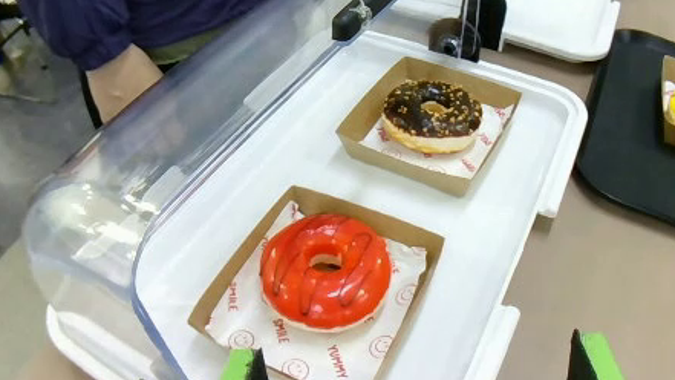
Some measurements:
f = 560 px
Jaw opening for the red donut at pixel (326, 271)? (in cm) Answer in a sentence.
I'd put it at 9.1 centimetres.

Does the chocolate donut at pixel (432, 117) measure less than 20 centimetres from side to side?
Yes

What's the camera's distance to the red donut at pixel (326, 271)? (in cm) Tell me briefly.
About 38.5 centimetres from the camera.

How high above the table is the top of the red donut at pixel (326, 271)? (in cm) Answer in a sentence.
It reaches 4.5 centimetres.

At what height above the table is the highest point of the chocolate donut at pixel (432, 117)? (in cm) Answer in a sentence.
It reaches 3.7 centimetres.

